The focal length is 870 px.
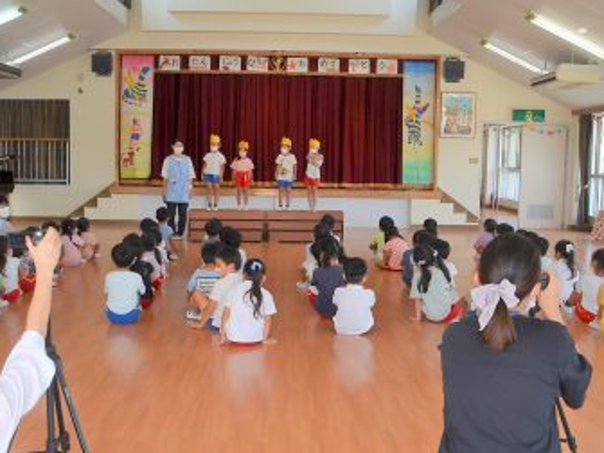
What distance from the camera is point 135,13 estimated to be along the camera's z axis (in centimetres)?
1684

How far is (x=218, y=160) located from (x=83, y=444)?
13160 mm

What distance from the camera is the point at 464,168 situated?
1734 centimetres

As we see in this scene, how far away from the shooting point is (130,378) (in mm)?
5561

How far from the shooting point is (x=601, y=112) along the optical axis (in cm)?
1625

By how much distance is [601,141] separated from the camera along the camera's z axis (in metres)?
17.0

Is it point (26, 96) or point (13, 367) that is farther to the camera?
point (26, 96)

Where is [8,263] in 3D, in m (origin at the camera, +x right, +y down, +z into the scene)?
(-2.84, 0.36, 8.36)

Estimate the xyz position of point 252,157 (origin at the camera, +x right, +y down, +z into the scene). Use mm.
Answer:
(-1025, -1424, 18127)

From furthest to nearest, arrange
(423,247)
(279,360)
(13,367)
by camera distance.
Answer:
1. (423,247)
2. (279,360)
3. (13,367)

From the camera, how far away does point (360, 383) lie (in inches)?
220

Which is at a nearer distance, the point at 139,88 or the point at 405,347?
the point at 405,347

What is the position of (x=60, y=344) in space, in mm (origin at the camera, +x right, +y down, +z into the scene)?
(-1817, 884, 6486)

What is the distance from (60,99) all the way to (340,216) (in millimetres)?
6428

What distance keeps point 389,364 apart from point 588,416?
1563mm

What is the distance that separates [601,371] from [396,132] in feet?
39.5

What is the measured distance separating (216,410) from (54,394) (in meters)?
1.82

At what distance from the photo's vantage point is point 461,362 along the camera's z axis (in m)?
2.39

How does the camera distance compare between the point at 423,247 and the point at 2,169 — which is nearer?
the point at 423,247

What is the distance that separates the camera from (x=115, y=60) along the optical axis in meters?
17.1

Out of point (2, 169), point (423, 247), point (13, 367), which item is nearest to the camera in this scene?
point (13, 367)

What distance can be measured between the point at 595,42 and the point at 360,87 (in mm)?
6159

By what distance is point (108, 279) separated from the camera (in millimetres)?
7311
